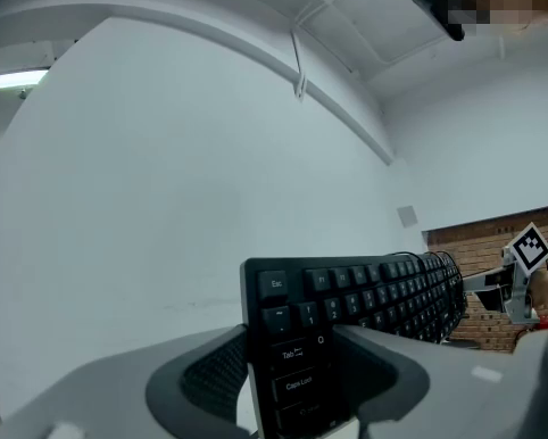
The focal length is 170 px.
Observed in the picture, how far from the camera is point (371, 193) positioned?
109.0 centimetres

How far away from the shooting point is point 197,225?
0.418 meters

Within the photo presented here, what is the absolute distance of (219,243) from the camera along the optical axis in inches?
17.28

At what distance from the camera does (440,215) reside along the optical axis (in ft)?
3.921

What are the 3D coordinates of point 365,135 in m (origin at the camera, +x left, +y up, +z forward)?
(-0.723, 0.705, 1.240)

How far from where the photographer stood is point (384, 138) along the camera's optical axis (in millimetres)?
1590

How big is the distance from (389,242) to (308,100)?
3.676ft

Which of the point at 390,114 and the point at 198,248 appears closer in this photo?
the point at 198,248

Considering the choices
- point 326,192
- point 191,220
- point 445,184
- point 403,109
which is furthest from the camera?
point 403,109

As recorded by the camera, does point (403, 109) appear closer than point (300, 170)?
No

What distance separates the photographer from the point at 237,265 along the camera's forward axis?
1.476 ft

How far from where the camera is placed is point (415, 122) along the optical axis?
1.505 meters

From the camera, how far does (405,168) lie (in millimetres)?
1523

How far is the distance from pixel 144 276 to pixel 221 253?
189 millimetres

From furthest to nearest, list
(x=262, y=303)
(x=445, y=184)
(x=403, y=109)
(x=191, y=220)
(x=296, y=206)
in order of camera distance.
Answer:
(x=403, y=109) > (x=445, y=184) > (x=296, y=206) > (x=191, y=220) > (x=262, y=303)

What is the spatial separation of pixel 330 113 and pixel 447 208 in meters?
1.364

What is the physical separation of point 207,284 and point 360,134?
1467 mm

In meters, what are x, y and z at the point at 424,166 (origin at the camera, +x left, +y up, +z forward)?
(-1.524, 0.606, 1.382)

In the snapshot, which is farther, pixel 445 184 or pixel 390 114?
pixel 390 114

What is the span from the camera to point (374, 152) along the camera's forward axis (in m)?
1.384

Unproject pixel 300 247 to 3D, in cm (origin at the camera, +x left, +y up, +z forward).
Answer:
(-9.4, -9.8, 59.4)

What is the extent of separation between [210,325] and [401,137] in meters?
2.406

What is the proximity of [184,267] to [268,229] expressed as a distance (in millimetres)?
267
